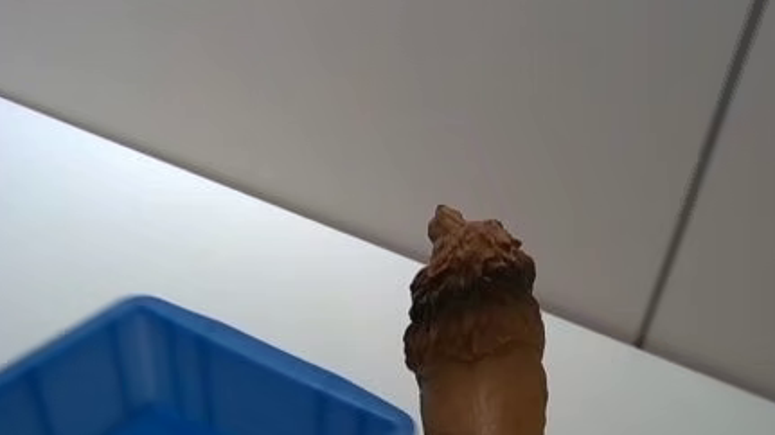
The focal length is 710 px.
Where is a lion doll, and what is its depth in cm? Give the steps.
Location: (477, 369)
Edge pixels: (422, 420), (546, 413)
Apparent span = sqrt((546 - 422)^2 + (420 - 413)^2) = 124 px
Real span ≈ 2.9 cm
Depth = focal length * real span / apparent span = 710 * 2.9 / 124 = 16.6 cm
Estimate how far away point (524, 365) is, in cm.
16.6
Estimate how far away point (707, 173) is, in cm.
45.5
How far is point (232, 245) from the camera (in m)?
0.56
